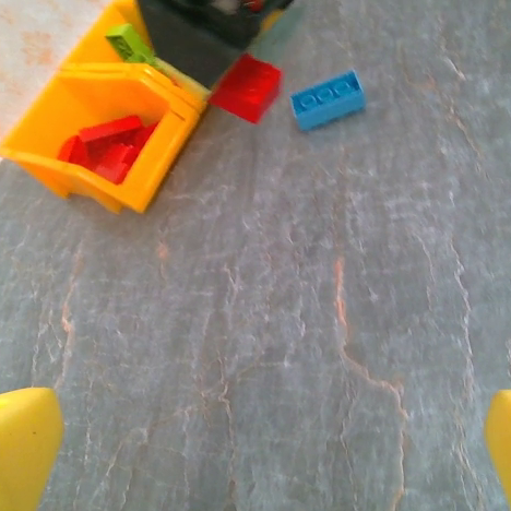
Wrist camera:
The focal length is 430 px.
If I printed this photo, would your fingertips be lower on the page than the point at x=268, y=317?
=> yes
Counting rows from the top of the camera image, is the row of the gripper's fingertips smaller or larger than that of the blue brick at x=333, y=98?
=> larger
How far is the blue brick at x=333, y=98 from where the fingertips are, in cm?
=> 35.0
